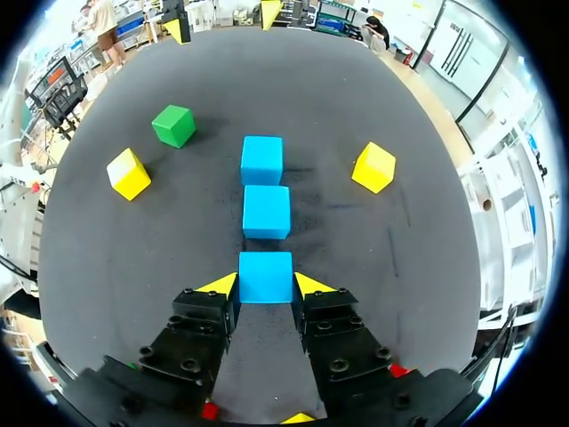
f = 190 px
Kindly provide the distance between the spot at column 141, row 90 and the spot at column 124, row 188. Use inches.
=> 8.4 in
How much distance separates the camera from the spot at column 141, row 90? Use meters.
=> 0.210 m
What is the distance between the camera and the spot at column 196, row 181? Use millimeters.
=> 155 mm
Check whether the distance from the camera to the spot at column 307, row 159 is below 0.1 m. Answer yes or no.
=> no
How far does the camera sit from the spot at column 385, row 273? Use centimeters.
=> 13.6 cm
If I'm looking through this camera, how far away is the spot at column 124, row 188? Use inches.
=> 5.0 in
